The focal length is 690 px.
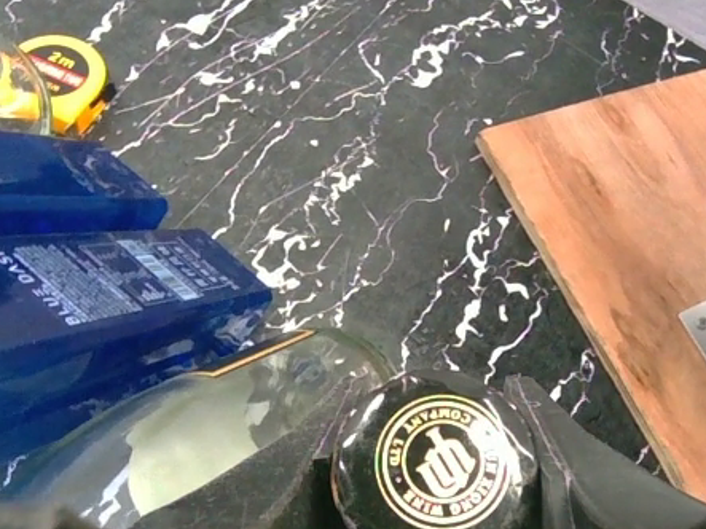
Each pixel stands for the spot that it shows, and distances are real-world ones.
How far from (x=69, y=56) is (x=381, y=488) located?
0.434 metres

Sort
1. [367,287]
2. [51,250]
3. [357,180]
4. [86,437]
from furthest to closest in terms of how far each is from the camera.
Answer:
[357,180] → [367,287] → [51,250] → [86,437]

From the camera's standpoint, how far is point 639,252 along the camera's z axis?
0.441 metres

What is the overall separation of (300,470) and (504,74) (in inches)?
18.64

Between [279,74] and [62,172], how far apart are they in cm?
19.3

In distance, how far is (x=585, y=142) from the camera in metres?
0.479

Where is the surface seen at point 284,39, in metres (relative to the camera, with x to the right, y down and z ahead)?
(-0.046, -0.158, 0.505)

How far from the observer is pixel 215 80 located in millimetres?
481

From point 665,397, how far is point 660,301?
0.213 ft

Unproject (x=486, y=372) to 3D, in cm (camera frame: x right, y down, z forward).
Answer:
(8.0, 6.4, 40.3)

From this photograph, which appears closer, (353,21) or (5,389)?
(5,389)

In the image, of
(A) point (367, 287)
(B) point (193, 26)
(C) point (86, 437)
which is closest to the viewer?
(C) point (86, 437)

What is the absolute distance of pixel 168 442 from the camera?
0.778 feet

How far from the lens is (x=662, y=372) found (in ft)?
1.321

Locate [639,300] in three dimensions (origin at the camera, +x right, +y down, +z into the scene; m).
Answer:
(0.184, 0.023, 0.424)

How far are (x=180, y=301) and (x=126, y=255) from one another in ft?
0.102

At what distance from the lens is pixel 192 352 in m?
0.340

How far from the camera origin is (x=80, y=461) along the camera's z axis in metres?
0.218

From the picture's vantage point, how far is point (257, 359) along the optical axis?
0.278 m

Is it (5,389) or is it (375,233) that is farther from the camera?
(375,233)

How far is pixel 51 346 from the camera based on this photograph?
0.236 meters
